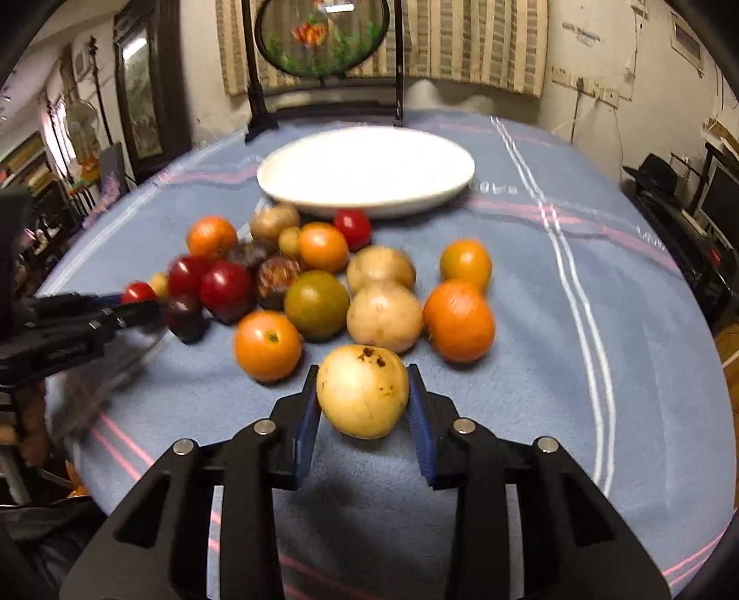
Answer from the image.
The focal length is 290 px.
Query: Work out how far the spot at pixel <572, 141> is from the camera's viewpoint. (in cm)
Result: about 81.8 cm
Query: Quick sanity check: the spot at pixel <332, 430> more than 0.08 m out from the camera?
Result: yes
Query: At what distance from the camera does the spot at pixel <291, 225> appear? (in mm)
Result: about 229 mm
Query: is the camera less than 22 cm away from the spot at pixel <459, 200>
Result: no
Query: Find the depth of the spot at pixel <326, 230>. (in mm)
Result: about 199 mm
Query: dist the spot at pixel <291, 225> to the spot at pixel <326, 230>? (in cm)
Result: about 4.8 cm
